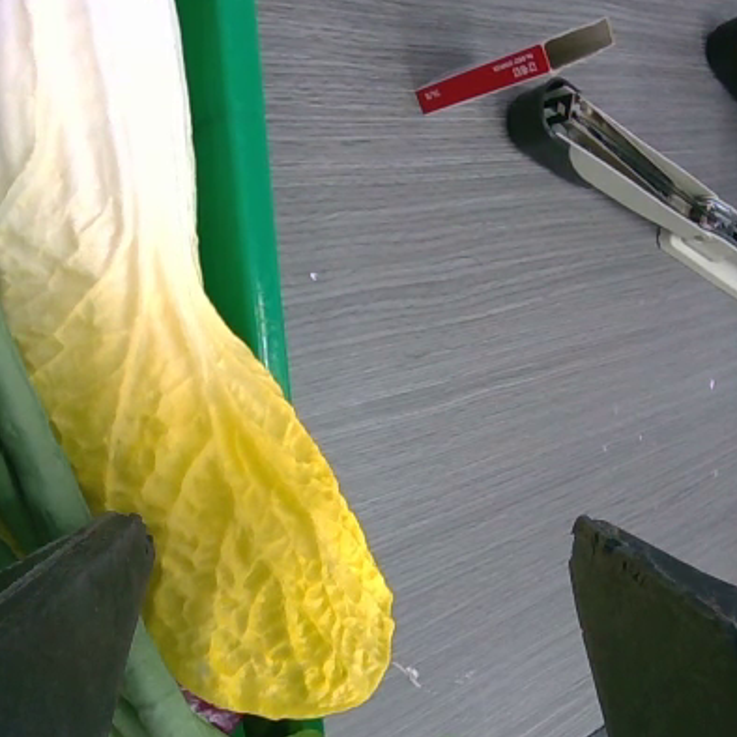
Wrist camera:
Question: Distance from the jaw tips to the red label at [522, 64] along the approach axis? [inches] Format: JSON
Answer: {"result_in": 7.4}

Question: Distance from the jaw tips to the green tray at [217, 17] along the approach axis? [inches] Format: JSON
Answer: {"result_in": 4.9}

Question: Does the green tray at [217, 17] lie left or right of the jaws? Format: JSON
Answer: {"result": "left"}

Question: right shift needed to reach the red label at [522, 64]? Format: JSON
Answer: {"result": true}

